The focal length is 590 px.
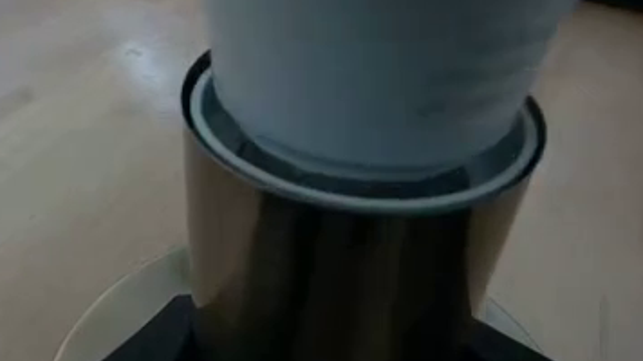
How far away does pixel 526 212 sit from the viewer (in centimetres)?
18.8

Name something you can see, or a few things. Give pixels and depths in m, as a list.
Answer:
- brass socket [354,313]: 0.064 m

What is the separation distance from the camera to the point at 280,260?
6.2 centimetres

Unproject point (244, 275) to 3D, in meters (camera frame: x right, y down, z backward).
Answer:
(-0.009, 0.011, -0.066)

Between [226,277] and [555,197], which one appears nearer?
[226,277]

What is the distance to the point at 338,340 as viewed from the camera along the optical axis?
67 millimetres

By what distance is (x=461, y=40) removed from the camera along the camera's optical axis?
5.1 centimetres

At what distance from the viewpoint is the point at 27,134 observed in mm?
183

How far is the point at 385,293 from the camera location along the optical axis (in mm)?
63

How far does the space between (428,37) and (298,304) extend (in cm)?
3.1

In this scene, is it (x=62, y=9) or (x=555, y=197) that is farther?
(x=62, y=9)

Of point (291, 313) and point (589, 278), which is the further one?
point (589, 278)

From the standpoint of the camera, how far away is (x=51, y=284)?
0.136 m

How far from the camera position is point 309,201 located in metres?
0.056

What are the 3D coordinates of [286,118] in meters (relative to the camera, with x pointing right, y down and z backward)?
(-0.004, -0.006, -0.057)

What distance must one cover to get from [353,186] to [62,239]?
11.7 cm

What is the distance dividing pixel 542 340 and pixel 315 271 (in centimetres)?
10.6

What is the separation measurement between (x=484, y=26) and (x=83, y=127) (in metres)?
0.169
